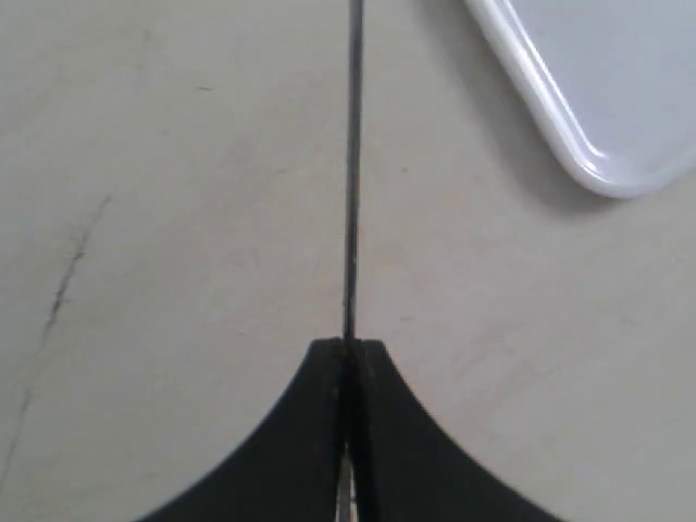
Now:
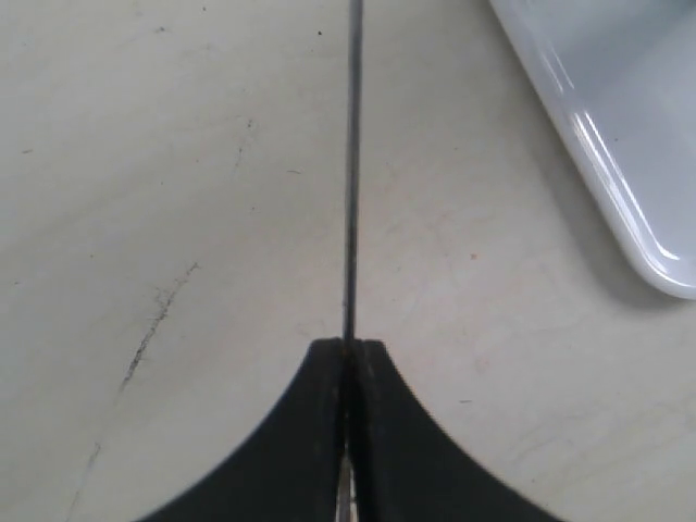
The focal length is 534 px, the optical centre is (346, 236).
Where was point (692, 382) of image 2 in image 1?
[624, 280]
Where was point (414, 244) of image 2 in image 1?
[341, 161]
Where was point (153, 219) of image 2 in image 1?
[58, 152]
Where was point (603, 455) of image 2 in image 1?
[538, 358]
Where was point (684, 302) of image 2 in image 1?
[616, 202]
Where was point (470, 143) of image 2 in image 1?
[392, 49]
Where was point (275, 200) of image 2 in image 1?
[189, 124]
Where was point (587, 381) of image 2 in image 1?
[521, 287]
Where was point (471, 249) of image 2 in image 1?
[399, 163]
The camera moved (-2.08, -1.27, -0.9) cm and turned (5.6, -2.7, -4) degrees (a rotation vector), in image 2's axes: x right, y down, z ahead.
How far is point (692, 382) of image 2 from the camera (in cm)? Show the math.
Same point in image 1: (624, 280)
Lens distortion: small
Corrected for the turn = (624, 280) rotated by (-5.6, 2.7, 4) degrees = (656, 356)
Parallax in x = 656 − 692 = -36 px
Pixels from centre = 656 − 346 = 310 px
Depth = (focal length × move right − pixels from centre × move ahead) / parallax = (534 × (-2.08) − 310 × (-0.9)) / (-36) = (-1110.72 − (-279)) / (-36) = -831.72 / (-36) = 23.1 cm
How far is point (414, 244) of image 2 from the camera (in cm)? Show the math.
Same point in image 1: (341, 161)
Lens distortion: small
Corrected for the turn = (341, 161) rotated by (-5.6, 2.7, 4) degrees = (369, 214)
Parallax in x = 369 − 414 = -45 px
Pixels from centre = 369 − 346 = 23 px
Depth = (focal length × move right − pixels from centre × move ahead) / parallax = (534 × (-2.08) − 23 × (-0.9)) / (-45) = (-1110.72 − (-20.7)) / (-45) = -1090.02 / (-45) = 24.2 cm
